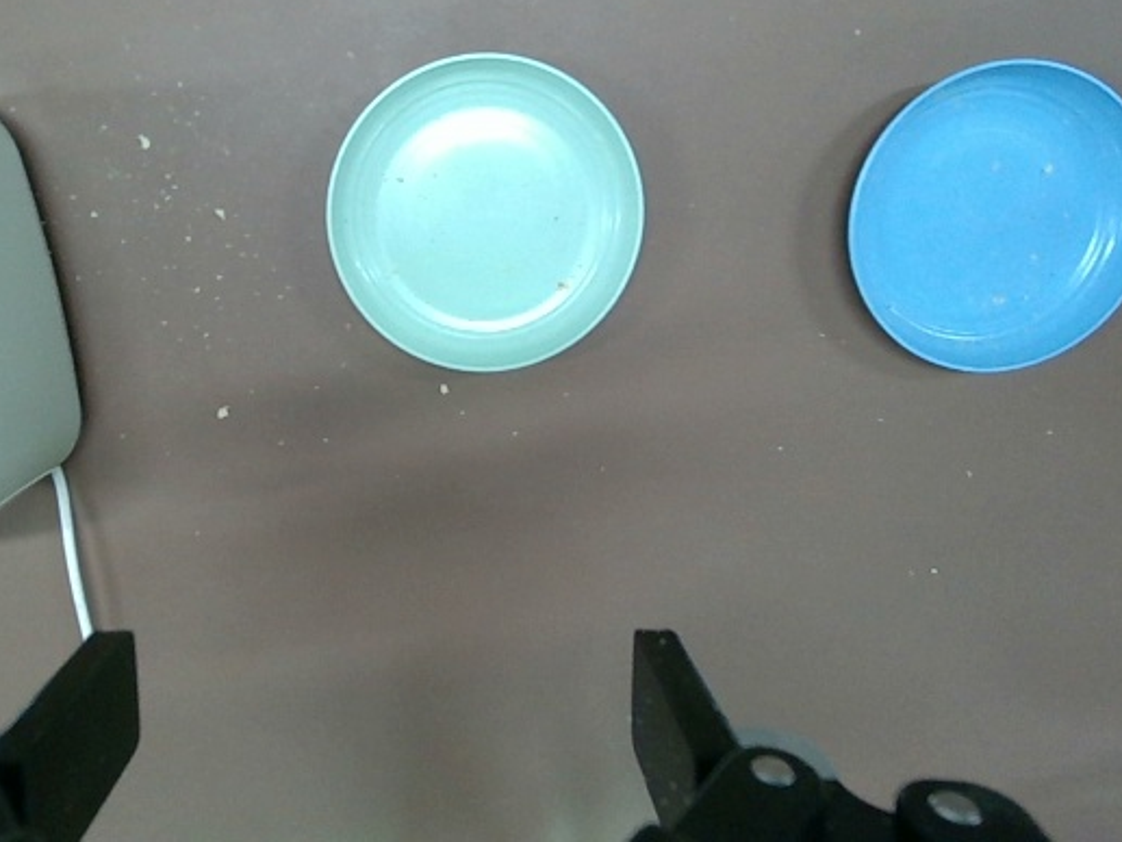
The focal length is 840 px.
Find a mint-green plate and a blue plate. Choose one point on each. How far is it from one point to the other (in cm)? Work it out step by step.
Mint-green plate: at (487, 211), depth ~ 54.2 cm
Blue plate: at (995, 211), depth ~ 54.4 cm
Offset across the image ~ 33.2 cm
Depth offset = 54.4 - 54.2 = 0.2 cm
Straight-line distance = sqrt(offset across the image**2 + depth offset**2) = sqrt(33.2**2 + 0.2**2) = 33.2 cm
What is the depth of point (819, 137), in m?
0.540
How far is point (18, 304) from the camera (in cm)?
48.4
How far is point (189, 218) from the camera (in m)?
0.546
